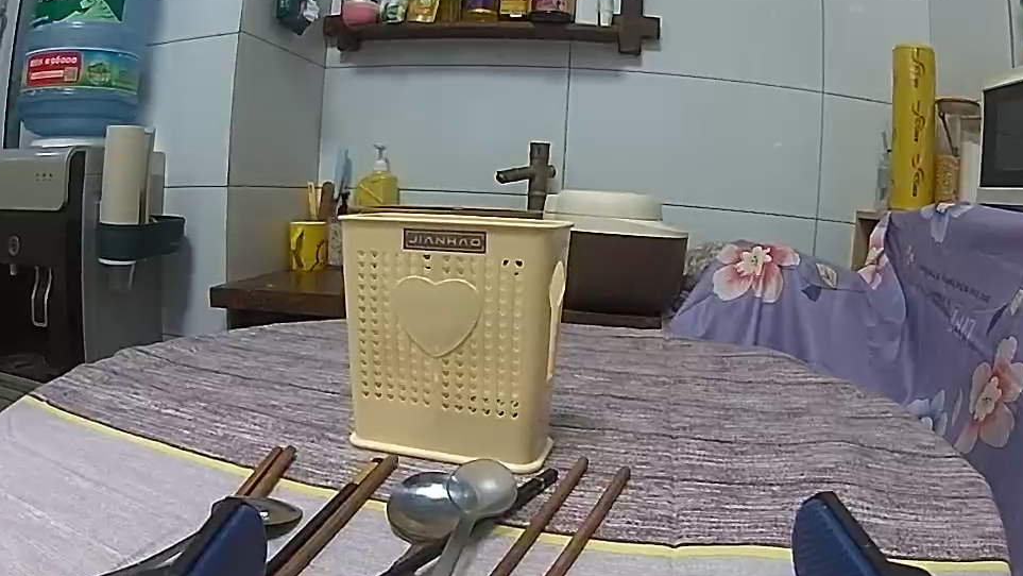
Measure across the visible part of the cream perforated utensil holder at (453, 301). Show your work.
Actual span ~ 13.5 cm
Opposite edges: (349, 331), (556, 347)
Apparent span = sqrt((556 - 349)**2 + (347 - 331)**2) = 208 px
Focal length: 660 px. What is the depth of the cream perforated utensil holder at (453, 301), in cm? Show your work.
Distance from the camera = focal length * actual span / apparent span = 660 * 13.5 / 208 = 42.8 cm
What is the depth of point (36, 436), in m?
0.371
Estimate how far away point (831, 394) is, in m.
0.574
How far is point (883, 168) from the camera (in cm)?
135.1
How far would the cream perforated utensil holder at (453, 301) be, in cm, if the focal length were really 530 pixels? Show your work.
Distance from the camera = focal length * actual span / apparent span = 530 * 13.5 / 208 = 34.4 cm
